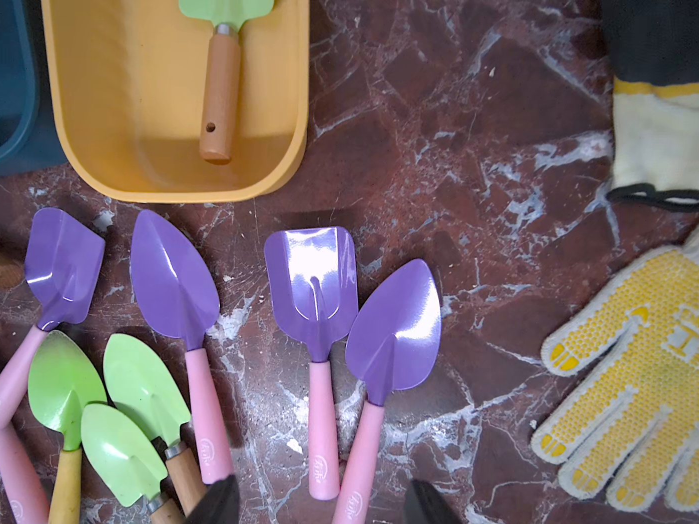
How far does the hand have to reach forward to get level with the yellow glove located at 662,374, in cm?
In the pointing direction, the distance still to close between the jaws and the yellow glove located at 662,374 is 14.0 cm.
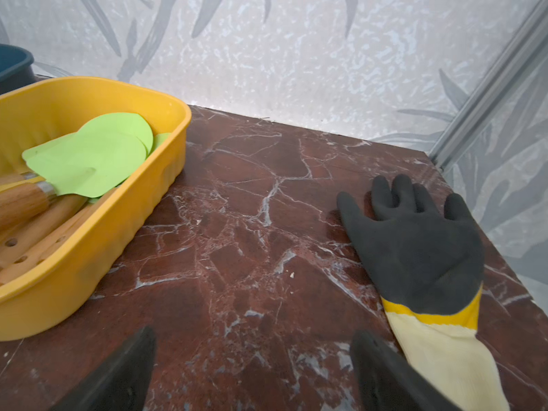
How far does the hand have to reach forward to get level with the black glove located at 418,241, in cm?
In the pointing direction, the distance still to close between the jaws and the black glove located at 418,241 is 12.0 cm.
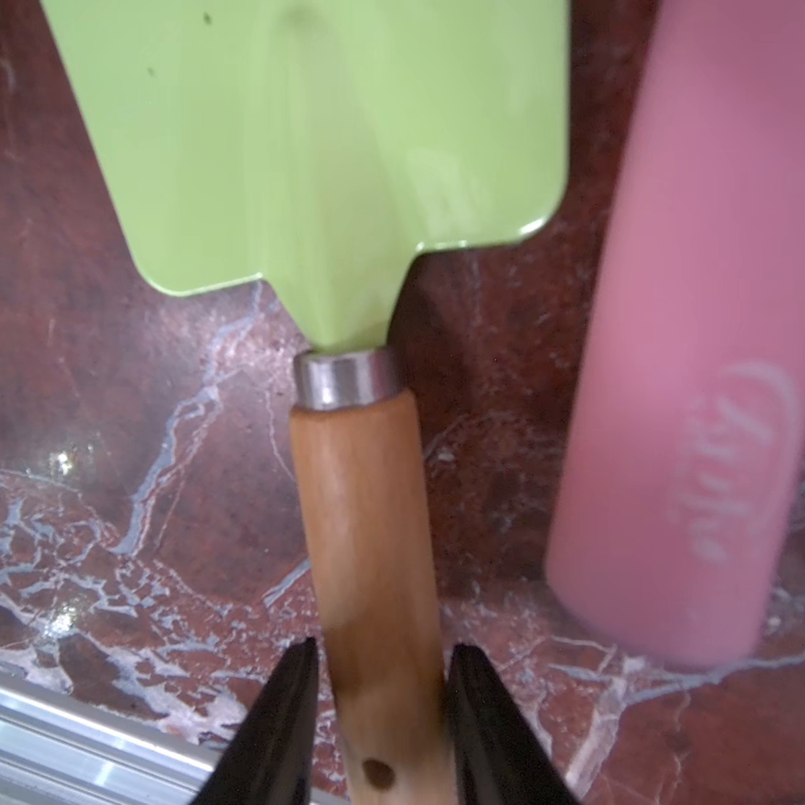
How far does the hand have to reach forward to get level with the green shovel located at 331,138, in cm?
In the pointing direction, the distance still to close between the jaws and the green shovel located at 331,138 is 1.6 cm.
